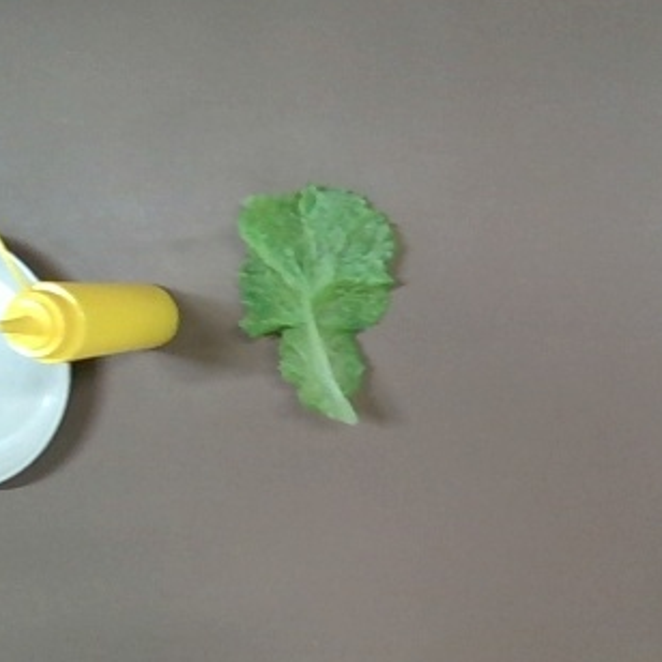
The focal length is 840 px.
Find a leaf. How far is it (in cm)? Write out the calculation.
Position in the image: (312, 274)
Edge pixels: (318, 185), (318, 409)
Span in the image = 409 - 185 = 224 px
Physical span ≈ 15.8 cm
Distance = focal length × physical span / span in the image = 840 × 15.8 / 224 = 59.2 cm
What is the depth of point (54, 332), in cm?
47.0
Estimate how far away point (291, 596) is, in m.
0.640
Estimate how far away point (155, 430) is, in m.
0.631
